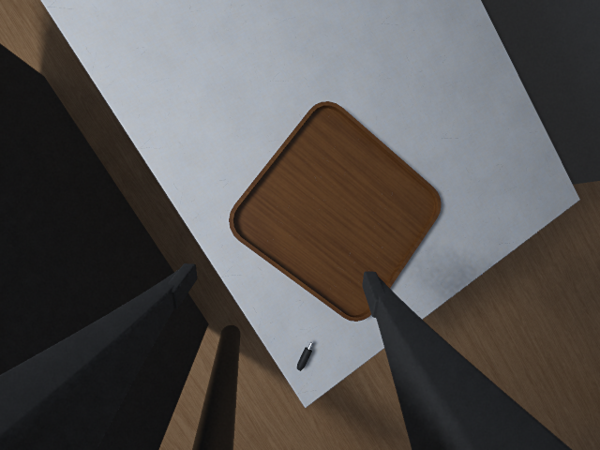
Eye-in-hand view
- Which object has the greater depth, point x=286, y=413 or the tray at x=336, y=210?
= point x=286, y=413
- From this vantage point, how far off is the plug at x=305, y=357 (cm)? Just the number.
= 40.7
- For point x=287, y=357 and point x=66, y=147, whose distance to the camera is larger?
= point x=66, y=147
